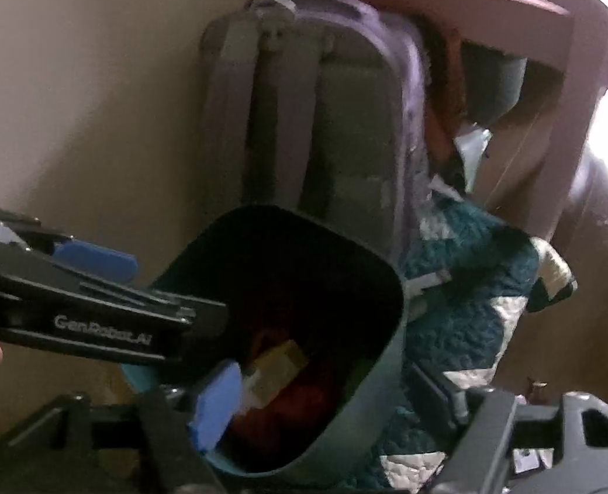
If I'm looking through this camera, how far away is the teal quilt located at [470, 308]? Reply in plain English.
The camera is 24.3 inches from the teal quilt located at [470, 308].
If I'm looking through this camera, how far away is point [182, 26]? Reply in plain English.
The camera is 20.9 inches from point [182, 26].
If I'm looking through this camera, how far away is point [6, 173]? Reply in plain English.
The camera is 17.1 inches from point [6, 173].
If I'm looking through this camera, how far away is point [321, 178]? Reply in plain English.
The camera is 21.2 inches from point [321, 178].
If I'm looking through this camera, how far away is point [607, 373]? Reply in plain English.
The camera is 32.4 inches from point [607, 373].
